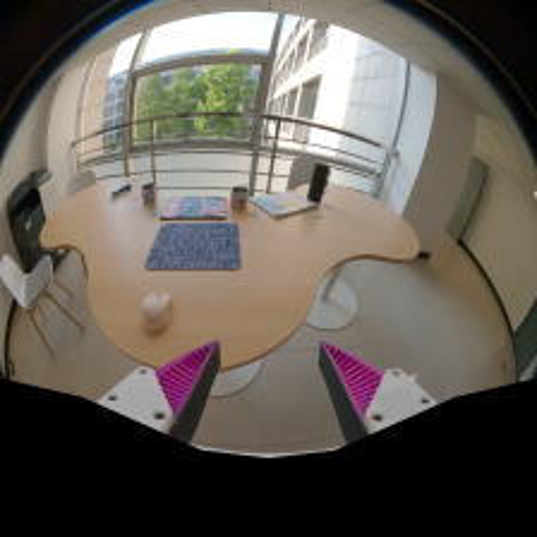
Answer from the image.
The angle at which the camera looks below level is 42°.
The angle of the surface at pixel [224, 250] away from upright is 89°.
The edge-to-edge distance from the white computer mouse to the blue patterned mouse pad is 0.126 m.
